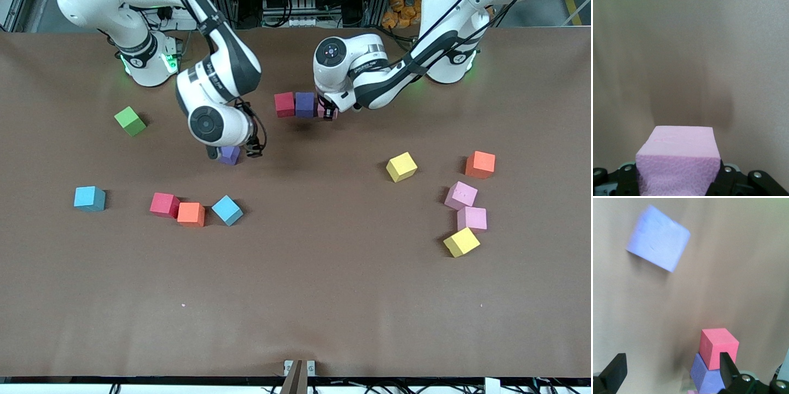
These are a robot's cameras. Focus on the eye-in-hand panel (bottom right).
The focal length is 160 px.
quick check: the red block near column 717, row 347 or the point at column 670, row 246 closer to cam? The point at column 670, row 246.
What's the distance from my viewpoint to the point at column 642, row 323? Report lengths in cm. Approximately 28.0 cm.
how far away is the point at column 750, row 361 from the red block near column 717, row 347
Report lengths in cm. Approximately 24.2 cm.
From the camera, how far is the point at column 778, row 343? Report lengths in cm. Approximately 53.2 cm.
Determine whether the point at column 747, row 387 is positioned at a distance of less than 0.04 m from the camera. No.
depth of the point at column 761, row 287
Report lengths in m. Approximately 0.402 m.
